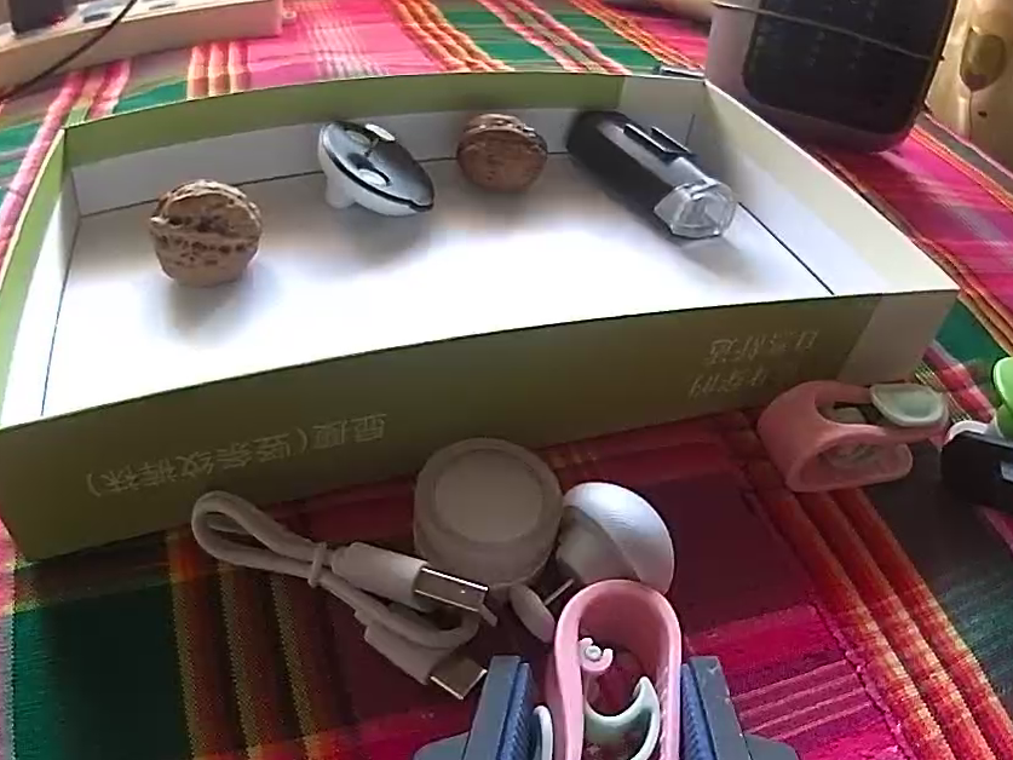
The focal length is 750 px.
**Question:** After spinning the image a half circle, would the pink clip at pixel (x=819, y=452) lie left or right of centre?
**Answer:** Left.

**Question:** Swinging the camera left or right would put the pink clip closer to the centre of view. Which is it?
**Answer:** Right.

